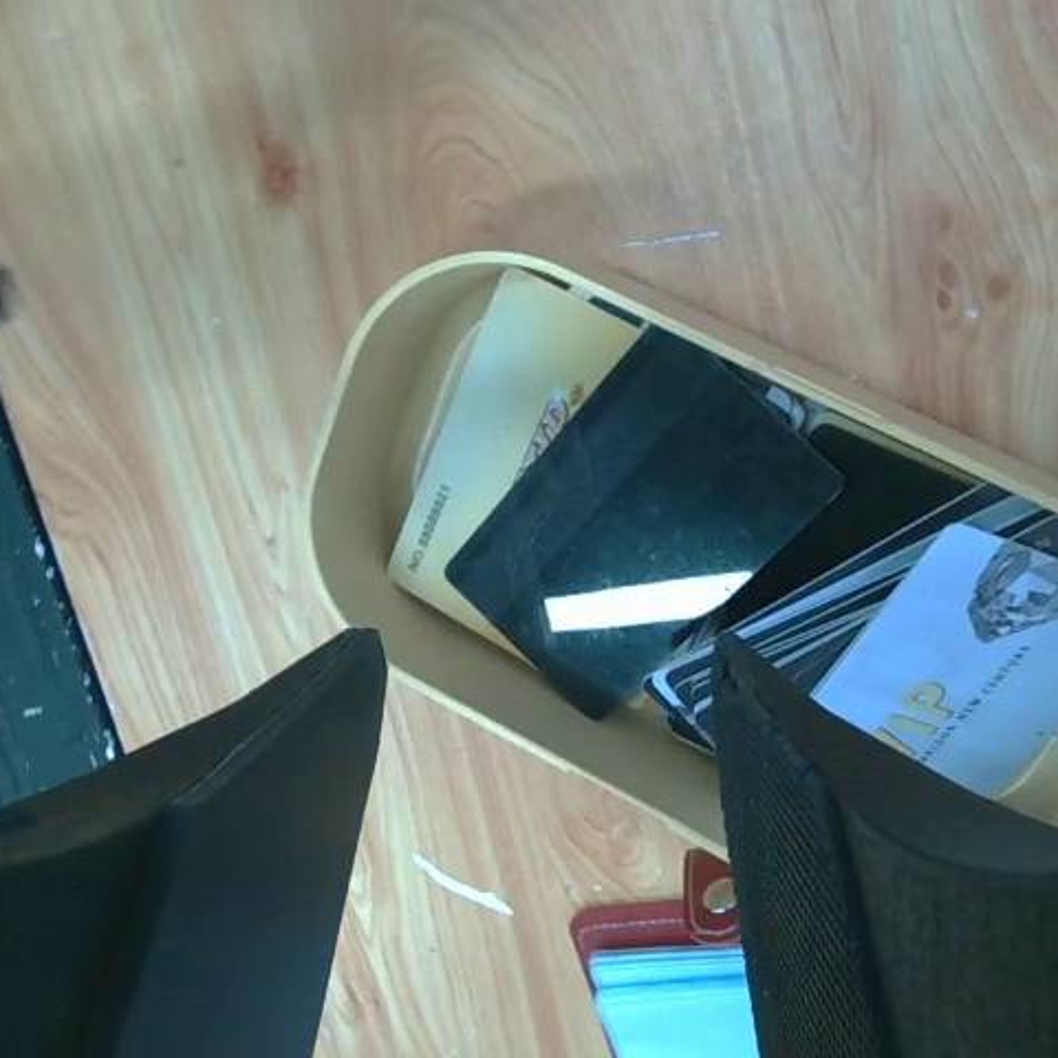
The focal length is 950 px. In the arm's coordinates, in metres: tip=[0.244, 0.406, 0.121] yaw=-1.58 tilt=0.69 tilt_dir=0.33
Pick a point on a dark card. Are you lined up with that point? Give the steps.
Dark card: at (677, 483)
Going straight down, the gripper lands at: (635, 543)
Error right in the picture ~ 0.009 m
Error up in the picture ~ 0.015 m
Picture right, in the arm's axes = (cos(yaw), sin(yaw)) = (cos(-1.58), sin(-1.58)) = (-0.009, -1.000)
Picture up, in the arm's axes = (-sin(yaw), cos(yaw)) = (1.000, -0.009)
Move = error right * picture right + error up * picture up = 0.009 * (-0.009, -1.000) + 0.015 * (1.000, -0.009) = (0.015, -0.009) m
New position = tip + move = (0.244, 0.406) + (0.015, -0.009) = (0.259, 0.397) m
Distance to move = sqrt(0.015**2 + (-0.009)**2) = 0.017 m
Lined up (within 0.02 m)? 0.017 < 0.02, so yes
